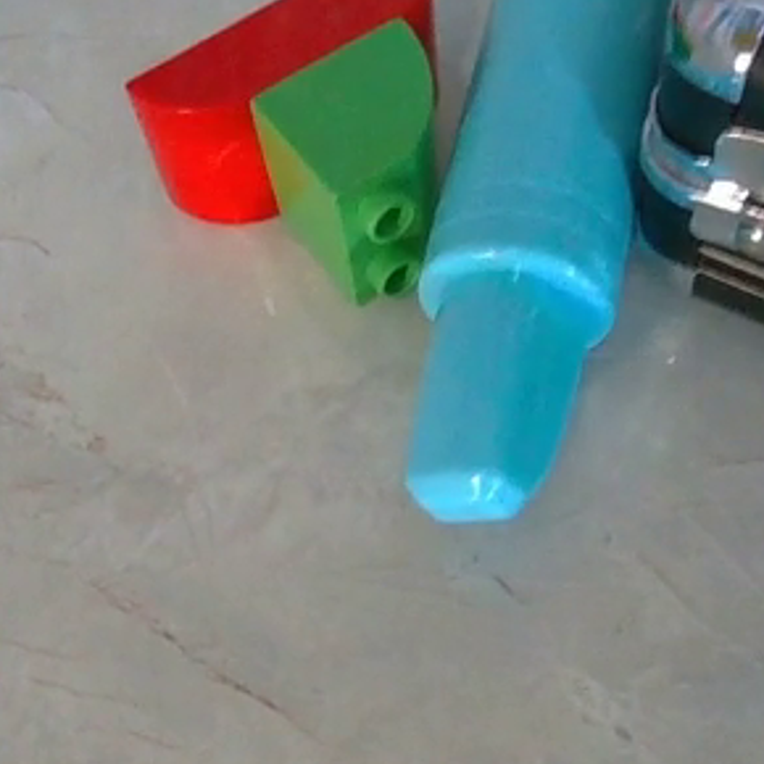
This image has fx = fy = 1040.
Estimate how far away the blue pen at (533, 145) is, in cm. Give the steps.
Real size ≈ 2.7 cm
Edges: (463, 131), (631, 165)
Size in pixels = √((631 - 463)² + (165 - 131)²) = 171 px
Distance from the camera = focal length × real size / size in pixels = 1040 × 2.7 / 171 = 16.4 cm
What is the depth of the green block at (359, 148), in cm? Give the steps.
Real size ≈ 4.4 cm
Edges: (331, 55), (403, 294)
Size in pixels = √((403 - 331)² + (294 - 55)²) = 250 px
Distance from the camera = focal length × real size / size in pixels = 1040 × 4.4 / 250 = 18.3 cm
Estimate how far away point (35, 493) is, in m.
0.19
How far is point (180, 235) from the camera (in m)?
0.21
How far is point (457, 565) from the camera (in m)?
0.17
